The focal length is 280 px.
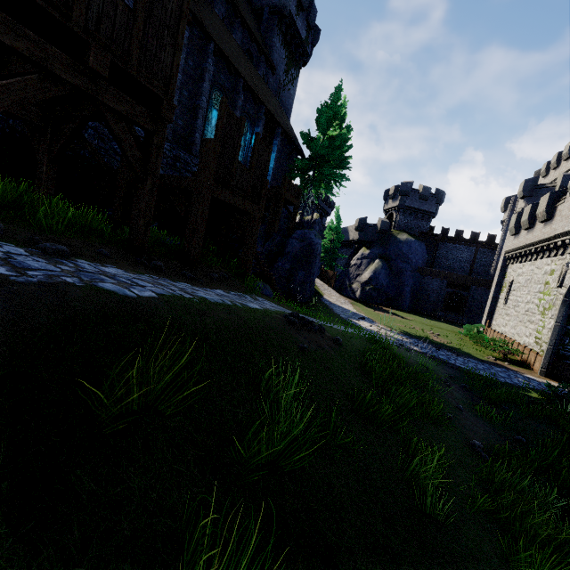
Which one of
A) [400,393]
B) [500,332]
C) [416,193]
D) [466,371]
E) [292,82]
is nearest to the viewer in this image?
[400,393]

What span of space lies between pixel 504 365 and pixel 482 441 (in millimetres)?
13001

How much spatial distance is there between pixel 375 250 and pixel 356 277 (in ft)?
15.3

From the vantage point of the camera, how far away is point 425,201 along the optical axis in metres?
40.9

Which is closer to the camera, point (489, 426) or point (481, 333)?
point (489, 426)

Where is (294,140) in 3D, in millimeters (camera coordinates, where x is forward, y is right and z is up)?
(26359, 865, 13386)

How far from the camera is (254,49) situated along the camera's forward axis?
23.4 meters

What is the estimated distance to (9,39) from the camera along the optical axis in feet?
12.5

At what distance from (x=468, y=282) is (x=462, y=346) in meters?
19.3

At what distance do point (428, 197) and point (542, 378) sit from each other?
31.0 meters

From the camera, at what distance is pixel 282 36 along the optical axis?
26578 millimetres

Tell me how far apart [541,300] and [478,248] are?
25.1 metres

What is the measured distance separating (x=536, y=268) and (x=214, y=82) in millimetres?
25026

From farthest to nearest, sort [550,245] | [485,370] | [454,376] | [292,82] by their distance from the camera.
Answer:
1. [292,82]
2. [550,245]
3. [485,370]
4. [454,376]

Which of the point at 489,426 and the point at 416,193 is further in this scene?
the point at 416,193

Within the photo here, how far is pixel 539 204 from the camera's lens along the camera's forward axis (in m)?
20.3

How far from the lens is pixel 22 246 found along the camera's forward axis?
3549 millimetres

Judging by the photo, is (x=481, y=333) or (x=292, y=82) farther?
(x=292, y=82)

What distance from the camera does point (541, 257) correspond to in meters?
20.1

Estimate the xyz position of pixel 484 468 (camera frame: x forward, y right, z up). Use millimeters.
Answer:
(5238, 3675, -3364)

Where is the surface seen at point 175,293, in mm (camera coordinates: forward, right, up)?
(3869, -1493, -115)

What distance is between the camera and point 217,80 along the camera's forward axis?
54.5 feet

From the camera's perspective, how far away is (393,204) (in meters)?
42.9
